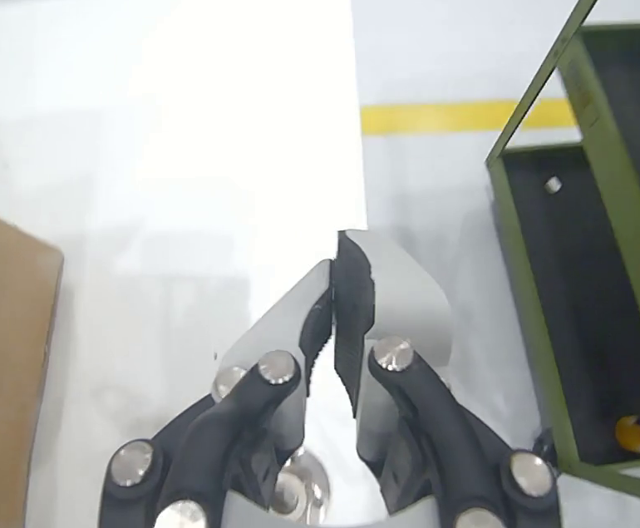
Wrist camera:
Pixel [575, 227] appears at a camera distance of seven hundred ninety-seven millimetres.
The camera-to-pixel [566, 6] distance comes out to one thousand one hundred thirty-eight millimetres.
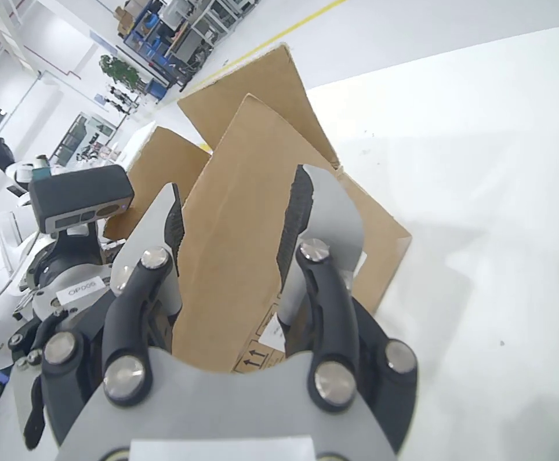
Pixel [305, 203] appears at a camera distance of one hundred three millimetres.
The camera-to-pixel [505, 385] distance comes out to two hundred fifty-nine millimetres.
